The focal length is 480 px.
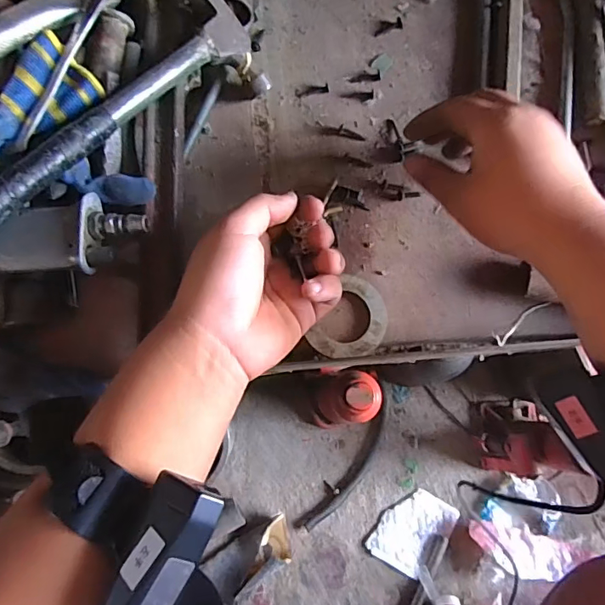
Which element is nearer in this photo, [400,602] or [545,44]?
[545,44]

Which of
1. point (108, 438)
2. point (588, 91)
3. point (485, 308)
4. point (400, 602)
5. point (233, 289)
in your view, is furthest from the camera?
point (400, 602)

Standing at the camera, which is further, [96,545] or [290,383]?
[290,383]

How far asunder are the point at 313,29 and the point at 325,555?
644mm

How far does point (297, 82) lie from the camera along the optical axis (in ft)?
1.471

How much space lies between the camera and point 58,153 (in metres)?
0.316

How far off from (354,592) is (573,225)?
57.9cm

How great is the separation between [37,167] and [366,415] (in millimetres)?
408

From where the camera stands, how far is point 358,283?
398 mm

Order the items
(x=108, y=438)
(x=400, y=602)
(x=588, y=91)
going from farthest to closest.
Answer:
(x=400, y=602) → (x=588, y=91) → (x=108, y=438)

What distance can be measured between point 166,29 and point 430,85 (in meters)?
0.243

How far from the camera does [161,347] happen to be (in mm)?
270

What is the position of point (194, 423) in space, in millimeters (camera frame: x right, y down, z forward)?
(-60, 67, 263)

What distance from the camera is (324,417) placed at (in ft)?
2.283

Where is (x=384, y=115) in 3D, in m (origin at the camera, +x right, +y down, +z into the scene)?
(0.074, -0.170, 0.448)

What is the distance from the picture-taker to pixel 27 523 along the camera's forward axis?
0.776ft

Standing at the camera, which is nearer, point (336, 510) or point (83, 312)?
point (83, 312)

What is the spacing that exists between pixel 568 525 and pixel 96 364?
0.692 m

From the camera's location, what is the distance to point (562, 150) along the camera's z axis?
31.0 centimetres

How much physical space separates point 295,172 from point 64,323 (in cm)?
22.8

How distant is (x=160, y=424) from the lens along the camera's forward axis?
256mm

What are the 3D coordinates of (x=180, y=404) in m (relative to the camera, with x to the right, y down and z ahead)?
(-0.067, 0.056, 0.262)

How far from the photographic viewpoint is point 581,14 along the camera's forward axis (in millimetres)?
476
